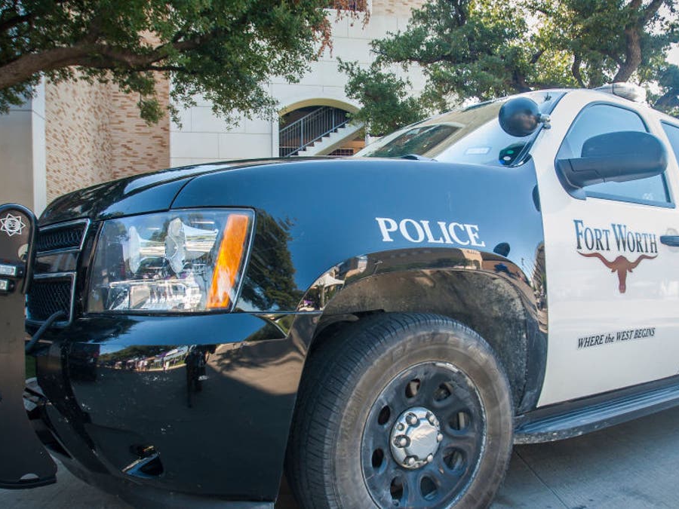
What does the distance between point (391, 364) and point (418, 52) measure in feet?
44.7

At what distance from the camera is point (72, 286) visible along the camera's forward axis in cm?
197

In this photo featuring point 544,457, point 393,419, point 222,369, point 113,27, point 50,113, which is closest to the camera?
point 222,369

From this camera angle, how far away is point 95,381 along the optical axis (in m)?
1.74

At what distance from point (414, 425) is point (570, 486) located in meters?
1.28

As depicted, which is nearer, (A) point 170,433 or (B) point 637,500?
(A) point 170,433

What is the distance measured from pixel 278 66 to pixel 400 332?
8.73 m

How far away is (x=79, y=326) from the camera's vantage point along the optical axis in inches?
73.2

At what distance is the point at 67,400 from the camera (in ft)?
5.95

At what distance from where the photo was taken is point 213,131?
18.9 m

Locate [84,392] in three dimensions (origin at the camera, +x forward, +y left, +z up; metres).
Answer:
(1.76, 0.74, -0.40)

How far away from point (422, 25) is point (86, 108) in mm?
9800

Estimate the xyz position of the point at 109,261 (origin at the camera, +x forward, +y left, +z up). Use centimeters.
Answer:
(192, 73, -2)

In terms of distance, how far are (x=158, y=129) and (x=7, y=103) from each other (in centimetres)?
797

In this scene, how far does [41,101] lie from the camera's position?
13.1m

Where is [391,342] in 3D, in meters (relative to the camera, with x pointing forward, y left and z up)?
(1.98, -0.18, -0.30)

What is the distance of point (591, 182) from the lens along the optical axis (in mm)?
2594

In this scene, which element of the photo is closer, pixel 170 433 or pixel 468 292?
pixel 170 433

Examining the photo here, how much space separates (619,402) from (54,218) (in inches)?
107

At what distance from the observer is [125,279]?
1.86 metres

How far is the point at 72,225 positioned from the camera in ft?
7.04

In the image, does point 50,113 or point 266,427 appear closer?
point 266,427

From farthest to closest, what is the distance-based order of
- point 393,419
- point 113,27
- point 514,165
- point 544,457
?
point 113,27, point 544,457, point 514,165, point 393,419
